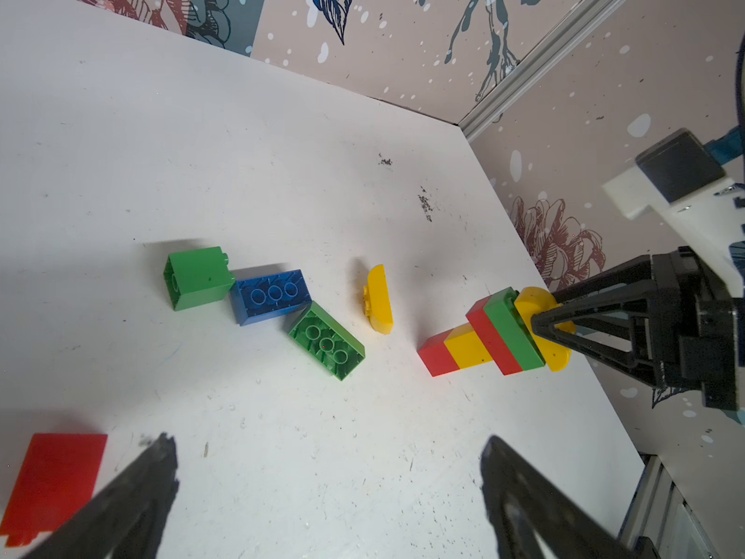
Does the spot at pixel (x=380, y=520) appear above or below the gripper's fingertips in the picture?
In the picture, the spot at pixel (x=380, y=520) is below the gripper's fingertips.
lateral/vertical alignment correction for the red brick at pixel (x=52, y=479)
Move 13.2 cm left and 6.2 cm down.
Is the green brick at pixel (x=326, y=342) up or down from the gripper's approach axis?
In the end effector's frame, the vertical direction toward the green brick at pixel (x=326, y=342) is down.
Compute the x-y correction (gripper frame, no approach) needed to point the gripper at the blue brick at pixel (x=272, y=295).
The alignment correction needed for the blue brick at pixel (x=272, y=295) in the gripper's own frame is 4.8 cm left and 5.4 cm down.
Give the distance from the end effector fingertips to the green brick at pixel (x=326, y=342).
18.0 cm.
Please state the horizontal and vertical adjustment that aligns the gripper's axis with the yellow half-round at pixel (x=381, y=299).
The alignment correction needed for the yellow half-round at pixel (x=381, y=299) in gripper coordinates is 5.5 cm right and 7.8 cm down.
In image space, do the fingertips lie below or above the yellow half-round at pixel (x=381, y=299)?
The fingertips appear below the yellow half-round at pixel (x=381, y=299) in the photo.
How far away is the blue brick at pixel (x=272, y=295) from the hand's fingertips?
Something like 19.2 cm.
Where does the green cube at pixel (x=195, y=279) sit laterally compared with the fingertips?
9.5 cm left to line up with the green cube at pixel (x=195, y=279).
